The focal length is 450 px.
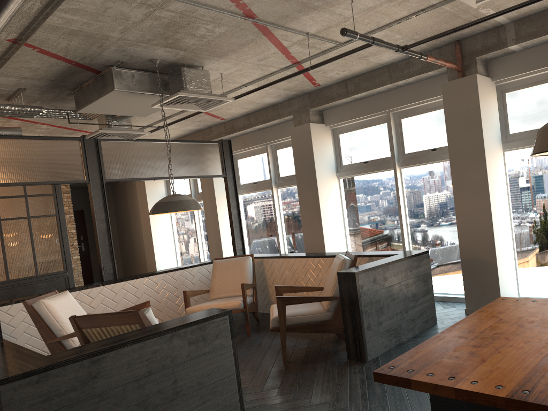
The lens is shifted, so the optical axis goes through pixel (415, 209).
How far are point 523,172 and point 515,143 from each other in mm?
348

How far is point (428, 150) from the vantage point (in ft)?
19.4

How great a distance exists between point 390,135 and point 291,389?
11.9 ft

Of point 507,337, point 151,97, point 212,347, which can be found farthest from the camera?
point 151,97

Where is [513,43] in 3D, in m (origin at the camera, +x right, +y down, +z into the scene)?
(1.02, -1.73, 4.64)

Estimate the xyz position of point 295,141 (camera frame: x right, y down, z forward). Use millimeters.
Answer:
(-1822, -1045, 6743)

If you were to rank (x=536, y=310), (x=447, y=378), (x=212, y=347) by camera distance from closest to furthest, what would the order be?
(x=447, y=378), (x=536, y=310), (x=212, y=347)

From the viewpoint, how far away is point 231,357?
2984mm

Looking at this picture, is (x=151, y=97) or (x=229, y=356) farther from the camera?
(x=151, y=97)

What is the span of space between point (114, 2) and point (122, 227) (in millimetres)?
10126

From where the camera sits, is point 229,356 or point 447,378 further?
point 229,356

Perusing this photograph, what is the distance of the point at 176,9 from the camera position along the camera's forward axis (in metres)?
3.47

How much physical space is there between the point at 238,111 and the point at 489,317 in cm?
621

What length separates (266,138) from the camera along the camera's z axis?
7.67 meters

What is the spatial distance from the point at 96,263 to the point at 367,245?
9.78 metres

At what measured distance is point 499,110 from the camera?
17.3 feet

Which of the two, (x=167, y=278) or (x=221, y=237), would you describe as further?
(x=221, y=237)

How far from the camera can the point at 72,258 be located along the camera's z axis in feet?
31.8

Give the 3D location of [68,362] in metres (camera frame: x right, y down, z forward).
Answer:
(-1.77, 0.78, 2.28)

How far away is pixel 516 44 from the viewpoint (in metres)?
4.62

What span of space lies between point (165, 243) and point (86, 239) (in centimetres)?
374

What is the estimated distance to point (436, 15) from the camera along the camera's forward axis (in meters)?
4.18

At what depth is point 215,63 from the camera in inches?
188
